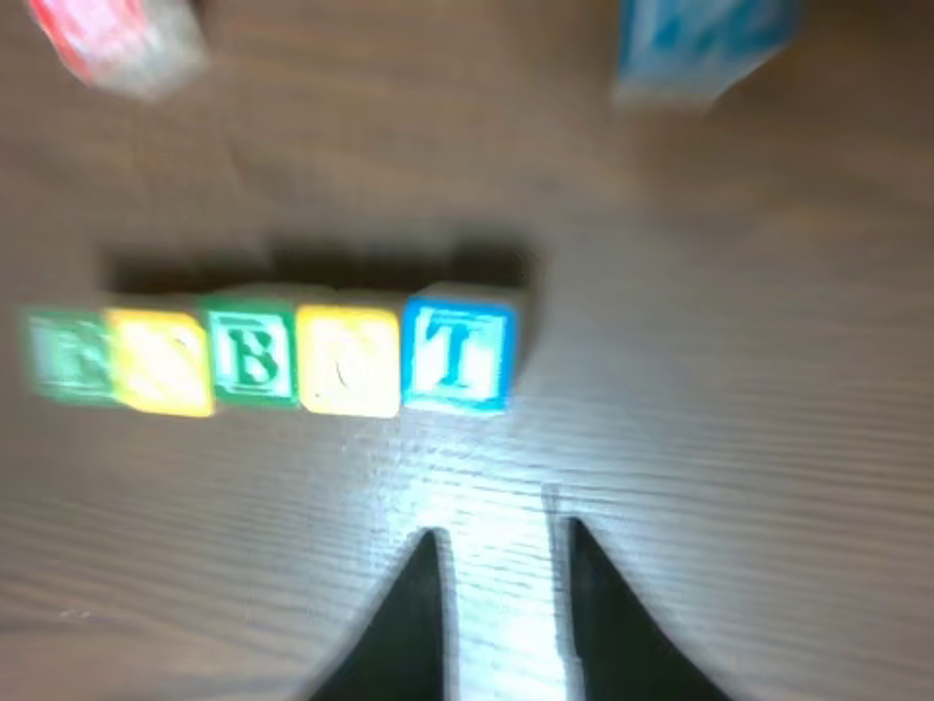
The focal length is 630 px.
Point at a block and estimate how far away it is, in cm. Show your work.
Position in the image: (349, 333)
Edges: (348, 308), (348, 413)
Span in pixels = 413 - 308 = 105 px
True span ≈ 3.3 cm
Depth = focal length * true span / span in pixels = 630 * 3.3 / 105 = 19.8 cm
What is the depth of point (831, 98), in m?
0.186
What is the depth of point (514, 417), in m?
0.221
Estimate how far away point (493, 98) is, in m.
0.203
